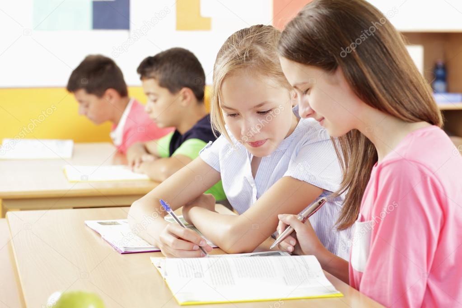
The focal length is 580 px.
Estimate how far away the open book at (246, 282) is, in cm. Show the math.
Endpoints: (151, 258), (342, 295)
Actual span ≈ 34.7 cm
Span in the image = sqrt((342 - 151)^2 + (295 - 258)^2) = 195 px
Depth = focal length * actual span / span in the image = 580 * 34.7 / 195 = 103.2 cm
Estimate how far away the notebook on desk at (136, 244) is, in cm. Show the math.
Endpoints: (101, 237), (199, 233)
Actual span ≈ 23.6 cm
Span in the image = sqrt((199 - 101)^2 + (237 - 233)^2) = 98 px
Depth = focal length * actual span / span in the image = 580 * 23.6 / 98 = 139.7 cm
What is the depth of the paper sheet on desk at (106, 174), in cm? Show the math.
Endpoints: (65, 175), (147, 176)
Actual span ≈ 32.5 cm
Span in the image = sqrt((147 - 65)^2 + (176 - 175)^2) = 82 px
Depth = focal length * actual span / span in the image = 580 * 32.5 / 82 = 229.9 cm
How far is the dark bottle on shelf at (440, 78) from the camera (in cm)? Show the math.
Endpoints: (439, 60), (439, 93)
Actual span ≈ 23.3 cm
Span in the image = 93 - 60 = 33 px
Depth = focal length * actual span / span in the image = 580 * 23.3 / 33 = 409.5 cm
